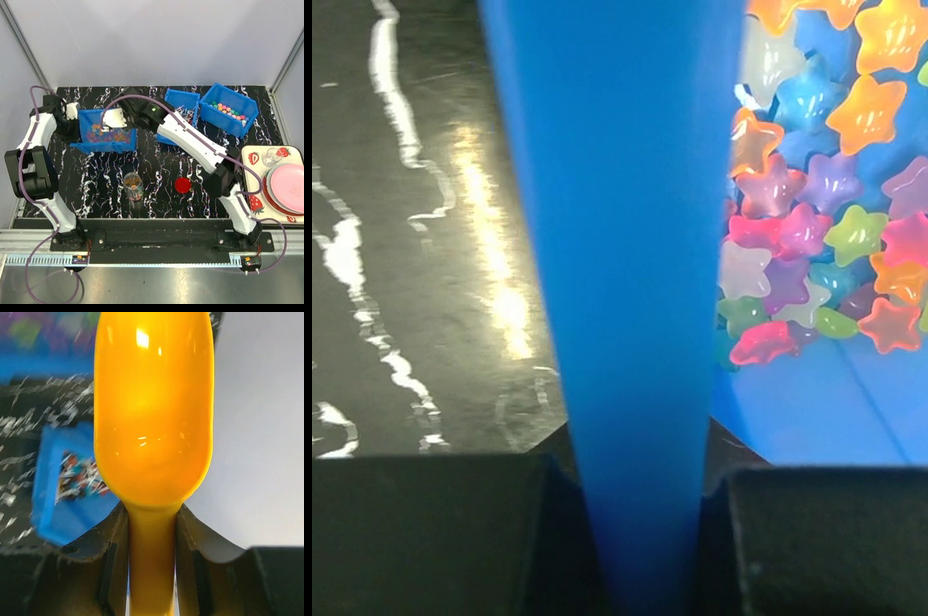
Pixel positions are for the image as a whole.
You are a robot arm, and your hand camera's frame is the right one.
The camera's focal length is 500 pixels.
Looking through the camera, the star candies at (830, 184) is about fifteen centimetres away.
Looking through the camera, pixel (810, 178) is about fifteen centimetres away.
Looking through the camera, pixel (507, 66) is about three centimetres away.
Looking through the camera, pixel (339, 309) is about twenty-two centimetres away.
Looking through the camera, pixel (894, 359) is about seventeen centimetres away.
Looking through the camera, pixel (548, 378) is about twenty-five centimetres away.
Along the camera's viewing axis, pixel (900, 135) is fourteen centimetres out.
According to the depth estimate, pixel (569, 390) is five centimetres from the camera.
